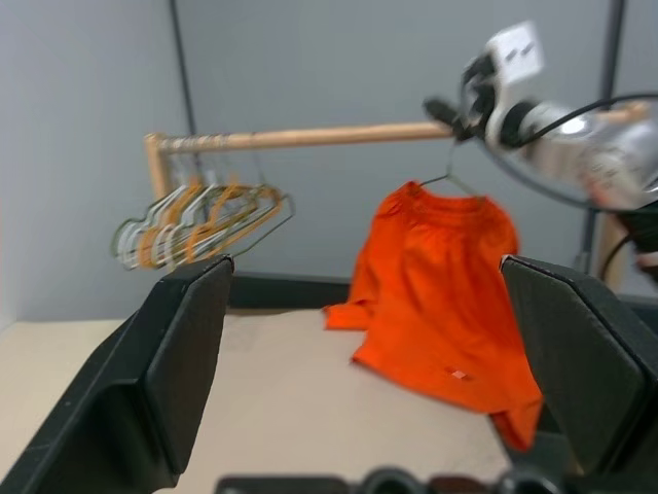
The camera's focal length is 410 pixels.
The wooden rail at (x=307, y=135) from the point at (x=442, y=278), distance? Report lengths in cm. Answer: about 31.5 centimeters
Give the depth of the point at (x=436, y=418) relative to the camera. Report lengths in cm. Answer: about 45.4 centimeters
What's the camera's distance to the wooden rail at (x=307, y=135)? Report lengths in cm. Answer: about 65.1 centimeters
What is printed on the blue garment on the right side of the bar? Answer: The garment is orange, not blue.
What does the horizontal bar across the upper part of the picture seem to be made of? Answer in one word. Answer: Wood
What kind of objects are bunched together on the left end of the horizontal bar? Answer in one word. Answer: Hangers
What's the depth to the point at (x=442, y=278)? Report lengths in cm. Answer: about 63.8 centimeters
